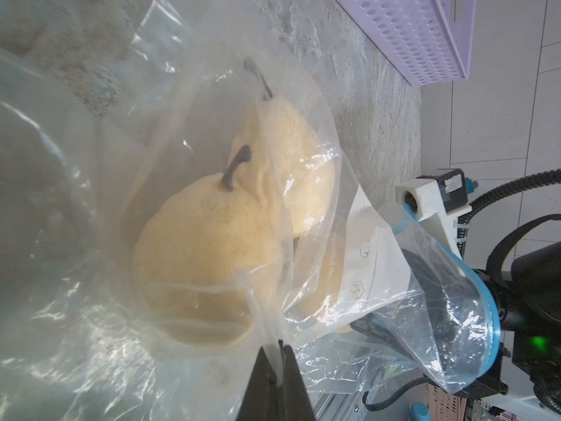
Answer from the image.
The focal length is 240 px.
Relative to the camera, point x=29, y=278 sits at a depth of ten centimetres.
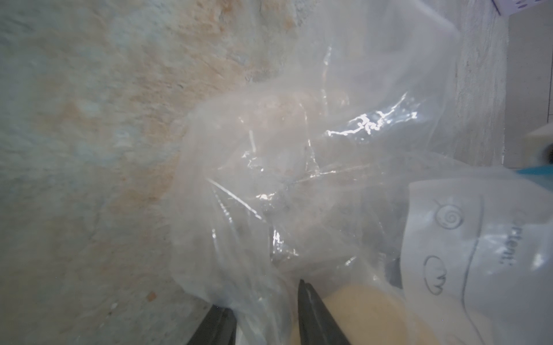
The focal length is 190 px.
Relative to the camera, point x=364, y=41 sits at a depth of fourteen centimetres.
